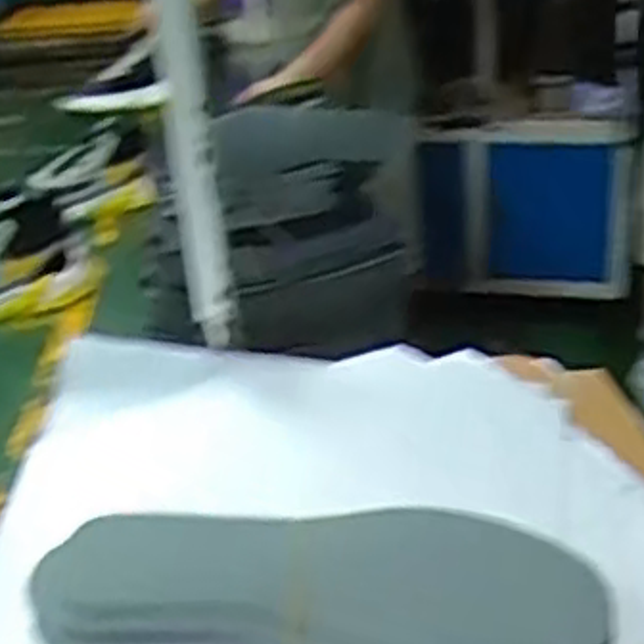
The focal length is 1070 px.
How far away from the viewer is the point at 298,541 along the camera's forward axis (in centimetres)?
48.5

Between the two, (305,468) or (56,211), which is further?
(56,211)

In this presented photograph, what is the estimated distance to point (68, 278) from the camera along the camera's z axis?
1504 mm

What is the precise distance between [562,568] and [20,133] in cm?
194.0

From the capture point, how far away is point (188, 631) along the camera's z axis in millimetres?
456

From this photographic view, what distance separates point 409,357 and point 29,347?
32.76 inches

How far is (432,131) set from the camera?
2443 millimetres

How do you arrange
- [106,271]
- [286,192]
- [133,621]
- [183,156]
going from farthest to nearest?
[106,271] → [286,192] → [183,156] → [133,621]

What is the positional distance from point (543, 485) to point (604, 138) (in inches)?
77.11

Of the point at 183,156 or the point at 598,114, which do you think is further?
the point at 598,114

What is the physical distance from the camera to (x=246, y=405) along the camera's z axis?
27.78 inches

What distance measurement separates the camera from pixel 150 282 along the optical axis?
107.6 centimetres

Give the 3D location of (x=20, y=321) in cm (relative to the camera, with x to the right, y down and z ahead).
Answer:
(-40.5, -0.1, 144.3)

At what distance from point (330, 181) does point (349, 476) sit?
674mm

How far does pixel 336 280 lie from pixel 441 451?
406mm

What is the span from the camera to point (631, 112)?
2321 mm

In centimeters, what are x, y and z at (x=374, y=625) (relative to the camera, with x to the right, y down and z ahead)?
(2.2, 13.0, 45.3)

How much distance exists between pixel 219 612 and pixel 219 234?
297mm

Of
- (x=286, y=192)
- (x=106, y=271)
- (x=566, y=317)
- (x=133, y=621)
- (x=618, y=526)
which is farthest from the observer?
(x=566, y=317)

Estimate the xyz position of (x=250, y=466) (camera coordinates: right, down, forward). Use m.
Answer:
(-0.046, 0.092, 0.682)

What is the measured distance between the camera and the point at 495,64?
8.748 feet

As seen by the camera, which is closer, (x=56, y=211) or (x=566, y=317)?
(x=56, y=211)

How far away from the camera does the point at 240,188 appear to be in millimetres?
1246
